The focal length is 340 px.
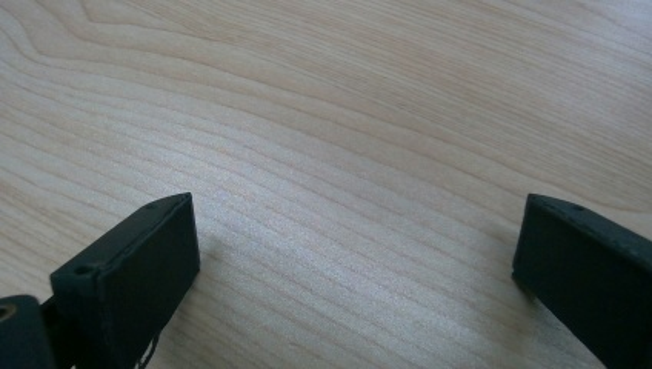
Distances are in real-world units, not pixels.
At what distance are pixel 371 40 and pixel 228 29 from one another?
6.1cm

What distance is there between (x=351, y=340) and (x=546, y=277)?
50 millimetres

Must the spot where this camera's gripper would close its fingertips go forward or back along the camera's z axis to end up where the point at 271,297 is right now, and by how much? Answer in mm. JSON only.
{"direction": "back", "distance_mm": 19}

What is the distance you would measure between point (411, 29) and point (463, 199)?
0.08m

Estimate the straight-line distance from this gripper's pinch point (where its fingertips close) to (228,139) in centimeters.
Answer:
4.9

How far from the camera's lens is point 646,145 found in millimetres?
115

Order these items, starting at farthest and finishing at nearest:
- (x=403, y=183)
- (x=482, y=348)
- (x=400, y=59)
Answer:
1. (x=400, y=59)
2. (x=403, y=183)
3. (x=482, y=348)

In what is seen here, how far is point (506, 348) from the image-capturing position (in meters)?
0.09

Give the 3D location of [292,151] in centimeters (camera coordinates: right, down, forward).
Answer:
(-1.1, -1.1, 11.5)

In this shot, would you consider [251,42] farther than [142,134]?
Yes

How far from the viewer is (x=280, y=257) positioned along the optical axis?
0.10 m

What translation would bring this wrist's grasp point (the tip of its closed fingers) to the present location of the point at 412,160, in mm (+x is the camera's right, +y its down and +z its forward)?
(21, -14, 1)

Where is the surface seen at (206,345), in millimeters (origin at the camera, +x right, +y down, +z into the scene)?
(-32, 43, 88)

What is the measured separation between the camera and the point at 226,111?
0.12 m

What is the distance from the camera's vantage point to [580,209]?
0.240ft

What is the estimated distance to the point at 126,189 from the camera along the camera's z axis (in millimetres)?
109

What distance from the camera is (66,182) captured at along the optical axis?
110 mm

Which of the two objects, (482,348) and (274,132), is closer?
(482,348)

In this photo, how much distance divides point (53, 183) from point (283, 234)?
0.262 ft

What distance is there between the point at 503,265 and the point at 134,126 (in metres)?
0.13

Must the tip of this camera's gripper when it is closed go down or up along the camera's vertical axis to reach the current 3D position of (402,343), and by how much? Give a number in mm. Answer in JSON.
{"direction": "down", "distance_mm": 36}

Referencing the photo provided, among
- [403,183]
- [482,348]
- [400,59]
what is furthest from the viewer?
[400,59]

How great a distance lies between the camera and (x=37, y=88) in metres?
0.13

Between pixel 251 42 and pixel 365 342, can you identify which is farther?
pixel 251 42

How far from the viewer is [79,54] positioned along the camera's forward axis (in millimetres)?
137

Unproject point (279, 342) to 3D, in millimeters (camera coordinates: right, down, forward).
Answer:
(-12, 42, 89)

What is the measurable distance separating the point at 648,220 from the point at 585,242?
0.201 feet
